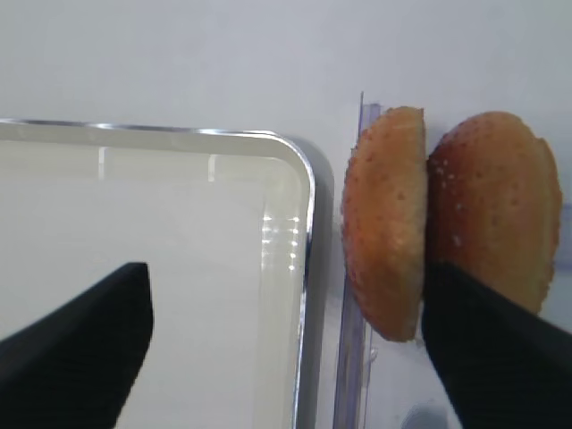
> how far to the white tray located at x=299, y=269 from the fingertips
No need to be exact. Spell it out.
Twelve centimetres.
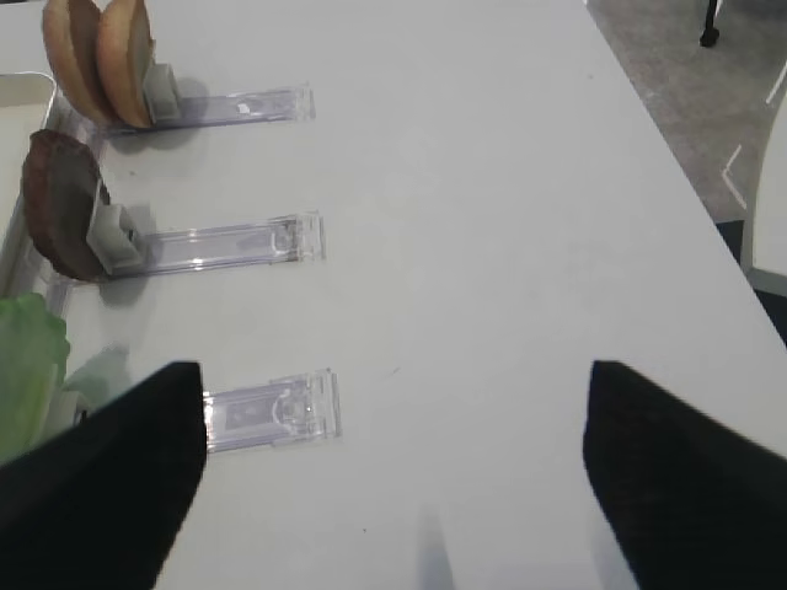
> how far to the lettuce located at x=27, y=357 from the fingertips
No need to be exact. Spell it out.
Twenty-four centimetres.
